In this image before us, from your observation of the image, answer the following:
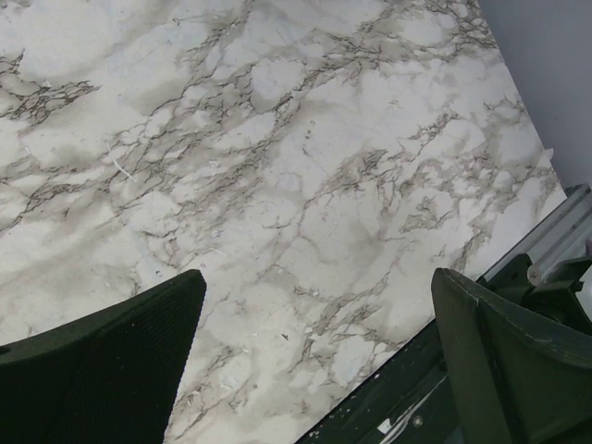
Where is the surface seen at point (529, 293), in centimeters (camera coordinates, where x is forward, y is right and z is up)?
(44.2, 27.3, -8.4)

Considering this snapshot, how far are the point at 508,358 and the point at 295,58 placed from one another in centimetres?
43.0

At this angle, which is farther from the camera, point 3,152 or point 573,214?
point 573,214

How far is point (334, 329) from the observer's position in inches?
16.65

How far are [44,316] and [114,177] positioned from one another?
124 millimetres

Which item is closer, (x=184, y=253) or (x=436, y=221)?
(x=184, y=253)

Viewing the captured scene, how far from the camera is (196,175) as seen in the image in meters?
0.392

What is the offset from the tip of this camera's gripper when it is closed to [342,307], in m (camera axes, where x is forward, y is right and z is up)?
(0.282, 0.043, -0.072)

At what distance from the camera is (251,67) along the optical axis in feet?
1.414

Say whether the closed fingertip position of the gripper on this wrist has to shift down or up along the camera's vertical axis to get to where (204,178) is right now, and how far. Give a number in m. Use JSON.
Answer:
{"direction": "up", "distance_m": 0.061}

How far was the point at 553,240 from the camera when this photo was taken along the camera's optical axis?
0.584m

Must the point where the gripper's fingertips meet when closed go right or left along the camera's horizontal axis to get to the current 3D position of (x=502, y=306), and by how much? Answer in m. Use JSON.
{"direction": "right", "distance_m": 0.046}

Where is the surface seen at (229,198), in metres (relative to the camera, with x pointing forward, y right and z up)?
(0.402, -0.063, 0.023)

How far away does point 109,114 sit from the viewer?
14.62 inches

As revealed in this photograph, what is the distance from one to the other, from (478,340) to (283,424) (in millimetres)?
335

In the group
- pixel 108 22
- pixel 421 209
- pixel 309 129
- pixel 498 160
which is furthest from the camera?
pixel 498 160

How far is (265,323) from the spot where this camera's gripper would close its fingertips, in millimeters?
262

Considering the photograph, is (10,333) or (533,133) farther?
(533,133)

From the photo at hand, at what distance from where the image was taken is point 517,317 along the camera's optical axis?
0.091m

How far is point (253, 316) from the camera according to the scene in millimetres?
393

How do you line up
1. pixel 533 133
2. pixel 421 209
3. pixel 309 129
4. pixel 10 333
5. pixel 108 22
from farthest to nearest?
pixel 533 133, pixel 421 209, pixel 309 129, pixel 108 22, pixel 10 333

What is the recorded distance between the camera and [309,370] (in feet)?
1.329

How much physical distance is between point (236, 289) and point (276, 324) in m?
0.053

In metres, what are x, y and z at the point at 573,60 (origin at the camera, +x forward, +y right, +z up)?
(0.561, 0.415, 0.243)

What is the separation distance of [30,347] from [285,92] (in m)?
0.399

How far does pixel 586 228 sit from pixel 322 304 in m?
0.506

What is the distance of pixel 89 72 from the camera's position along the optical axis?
14.60 inches
